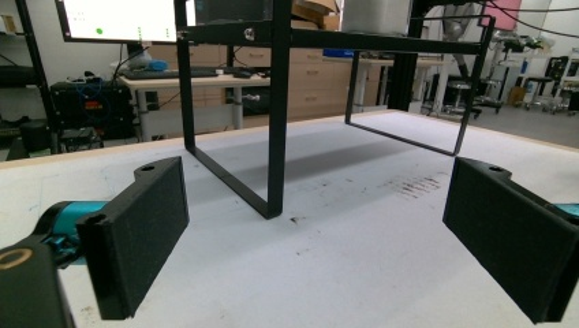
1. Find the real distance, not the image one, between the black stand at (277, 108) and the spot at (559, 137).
420 centimetres
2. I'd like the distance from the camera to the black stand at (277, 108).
22 centimetres
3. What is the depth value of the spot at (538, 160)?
42 centimetres
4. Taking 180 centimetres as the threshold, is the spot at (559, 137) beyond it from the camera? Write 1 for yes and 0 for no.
1
